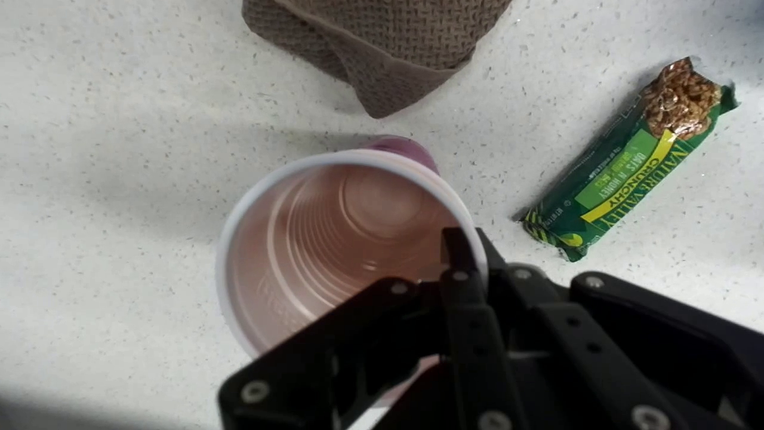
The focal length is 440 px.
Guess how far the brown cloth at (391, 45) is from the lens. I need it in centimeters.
21.9
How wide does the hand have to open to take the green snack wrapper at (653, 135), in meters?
0.042
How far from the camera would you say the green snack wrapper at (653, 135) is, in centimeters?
24.1
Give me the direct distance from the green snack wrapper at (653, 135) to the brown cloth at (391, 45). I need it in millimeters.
152
